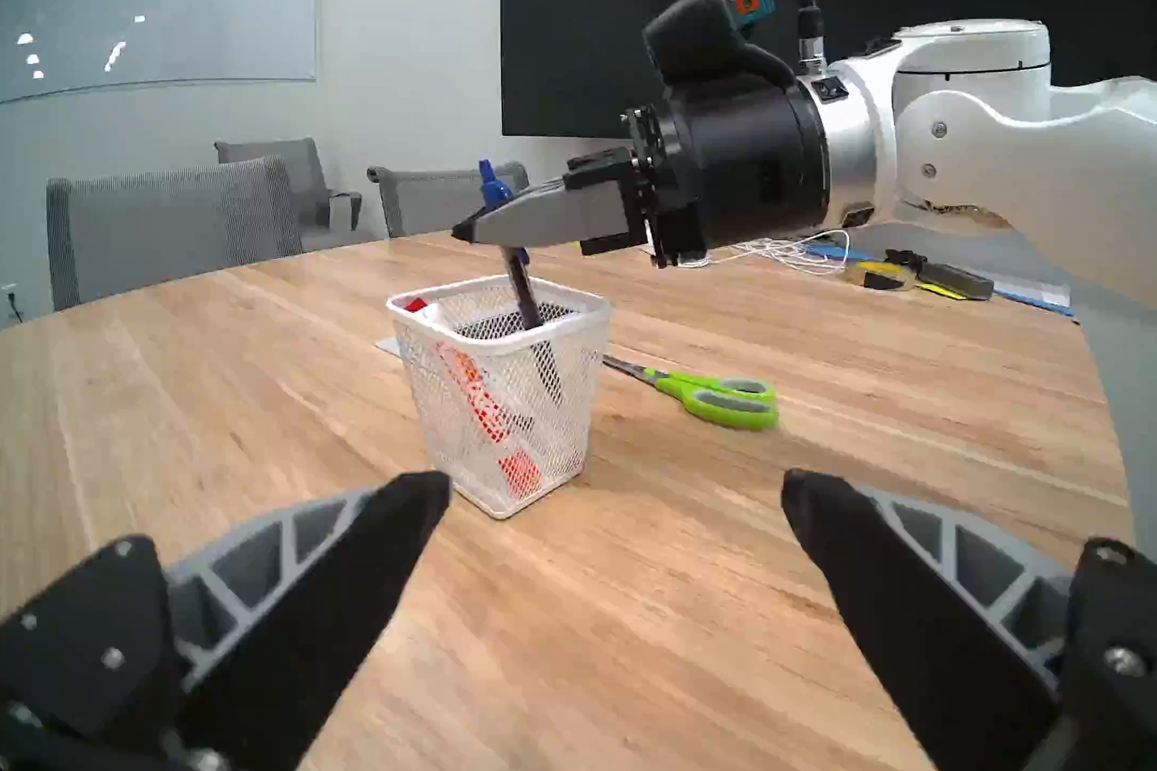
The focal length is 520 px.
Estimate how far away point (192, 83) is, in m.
1.822
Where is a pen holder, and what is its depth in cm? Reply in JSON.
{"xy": [503, 394], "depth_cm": 24.3}
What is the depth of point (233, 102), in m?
1.983
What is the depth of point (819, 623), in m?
0.223
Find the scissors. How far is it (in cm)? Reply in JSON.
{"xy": [727, 401], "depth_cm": 40.0}
